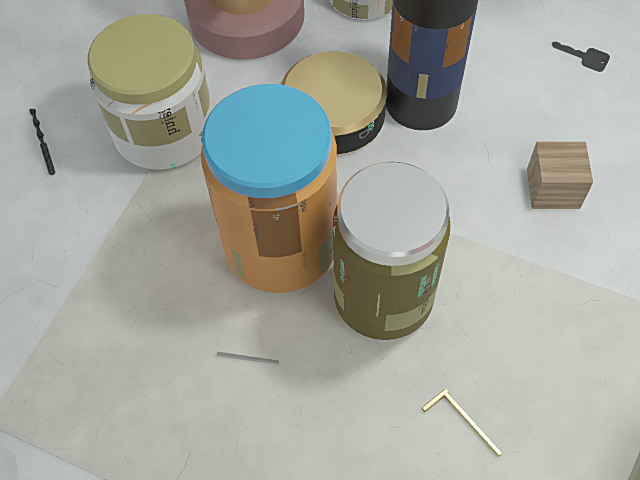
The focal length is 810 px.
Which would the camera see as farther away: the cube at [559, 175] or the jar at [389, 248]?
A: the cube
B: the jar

A: the cube

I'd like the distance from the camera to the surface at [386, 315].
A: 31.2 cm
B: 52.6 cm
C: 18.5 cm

B: 52.6 cm

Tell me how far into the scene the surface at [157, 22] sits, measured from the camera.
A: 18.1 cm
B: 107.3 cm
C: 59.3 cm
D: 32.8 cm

C: 59.3 cm

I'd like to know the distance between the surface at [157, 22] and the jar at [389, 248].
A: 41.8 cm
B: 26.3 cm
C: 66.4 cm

B: 26.3 cm

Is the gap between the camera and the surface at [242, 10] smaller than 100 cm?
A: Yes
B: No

A: Yes

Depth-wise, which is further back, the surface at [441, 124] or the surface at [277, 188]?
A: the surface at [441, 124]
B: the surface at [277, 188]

A: the surface at [441, 124]

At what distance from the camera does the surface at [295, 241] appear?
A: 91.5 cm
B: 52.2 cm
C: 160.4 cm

B: 52.2 cm

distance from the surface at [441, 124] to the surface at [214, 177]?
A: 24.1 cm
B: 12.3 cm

A: 24.1 cm

